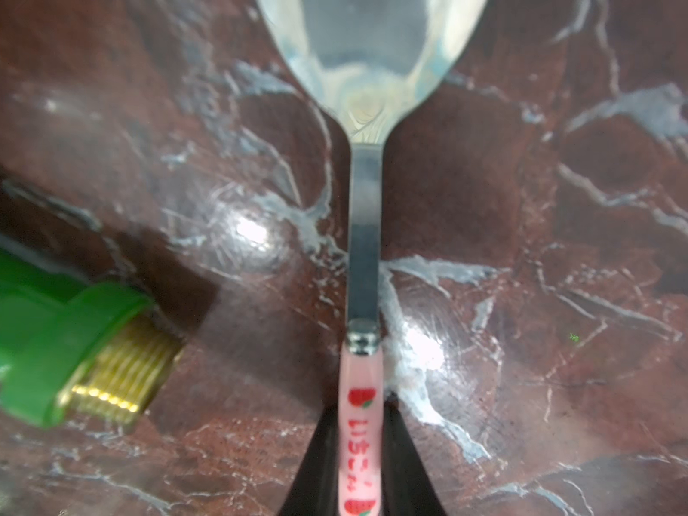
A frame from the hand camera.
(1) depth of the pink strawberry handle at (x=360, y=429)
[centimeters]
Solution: 7.8 cm
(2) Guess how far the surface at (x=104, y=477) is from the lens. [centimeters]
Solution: 11.5 cm
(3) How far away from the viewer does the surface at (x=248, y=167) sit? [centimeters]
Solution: 6.0 cm
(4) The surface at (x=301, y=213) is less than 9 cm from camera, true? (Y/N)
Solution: Y
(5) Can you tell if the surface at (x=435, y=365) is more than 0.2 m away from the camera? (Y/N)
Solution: N
